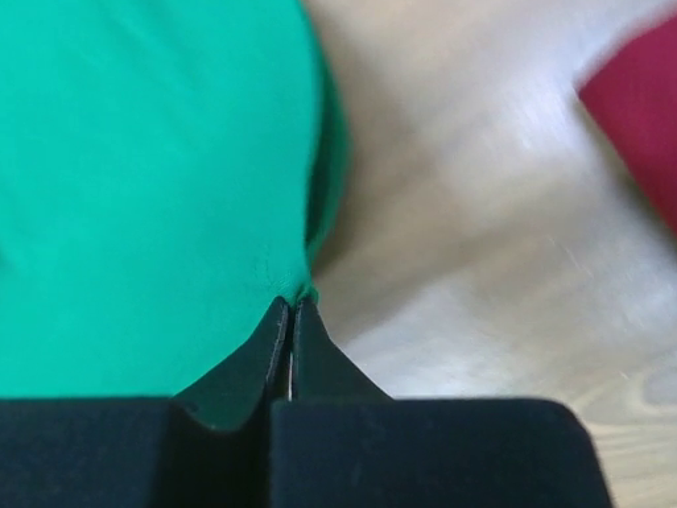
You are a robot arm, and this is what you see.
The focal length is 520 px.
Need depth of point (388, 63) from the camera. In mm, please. That's 217 mm.
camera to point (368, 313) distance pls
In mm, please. That's 237 mm.
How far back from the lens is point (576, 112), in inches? 8 in from the camera.
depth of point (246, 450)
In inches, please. It's about 2 in away.
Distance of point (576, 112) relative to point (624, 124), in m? About 0.04 m.
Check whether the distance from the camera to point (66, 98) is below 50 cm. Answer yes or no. Yes
